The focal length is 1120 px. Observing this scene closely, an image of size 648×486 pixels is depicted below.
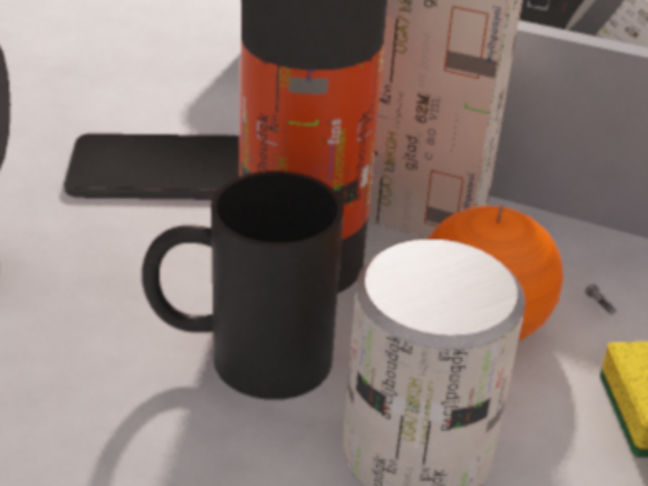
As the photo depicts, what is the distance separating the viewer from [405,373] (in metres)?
0.48

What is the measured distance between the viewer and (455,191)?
68.1 cm

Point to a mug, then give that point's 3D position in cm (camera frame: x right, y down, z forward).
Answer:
(263,281), at (-3.0, 1.9, 53.9)

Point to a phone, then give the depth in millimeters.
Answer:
(151,166), 747 millimeters

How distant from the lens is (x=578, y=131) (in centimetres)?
70.0

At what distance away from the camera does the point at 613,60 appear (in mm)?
666

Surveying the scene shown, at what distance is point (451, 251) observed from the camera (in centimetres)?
51.6
